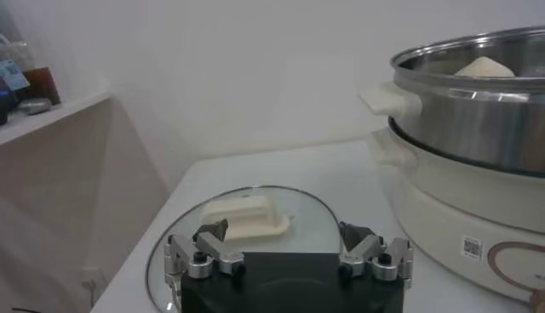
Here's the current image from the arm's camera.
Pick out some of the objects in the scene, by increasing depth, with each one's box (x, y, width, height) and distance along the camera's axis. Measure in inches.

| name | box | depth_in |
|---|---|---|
| stainless steel steamer pot | [360, 26, 185, 151] | 8.4 |
| white electric cooker | [369, 125, 176, 178] | 9.8 |
| glass pot lid | [146, 185, 196, 128] | 16.5 |
| white electric cooker | [92, 141, 438, 172] | 20.6 |

